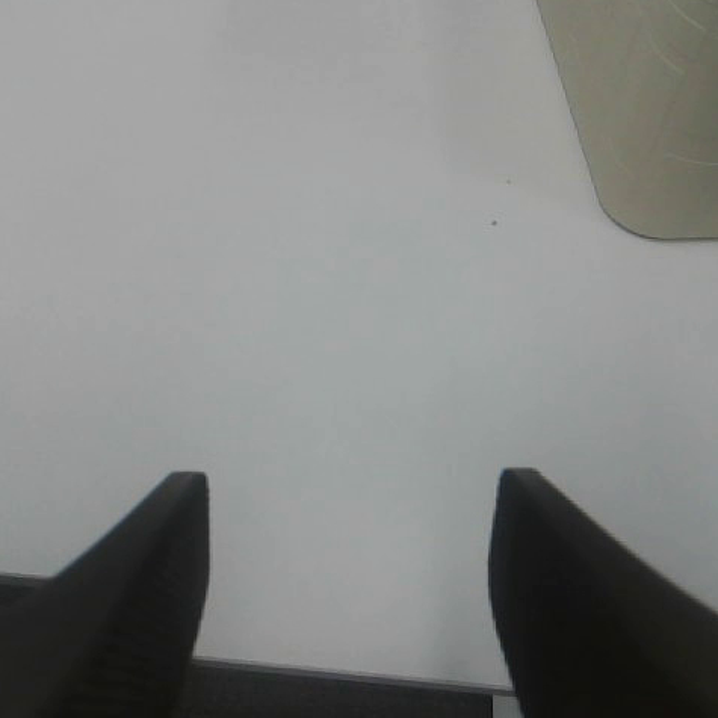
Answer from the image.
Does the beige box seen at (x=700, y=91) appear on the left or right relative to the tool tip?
The beige box seen at (x=700, y=91)? right.

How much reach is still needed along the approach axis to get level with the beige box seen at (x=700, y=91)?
0.241 m.

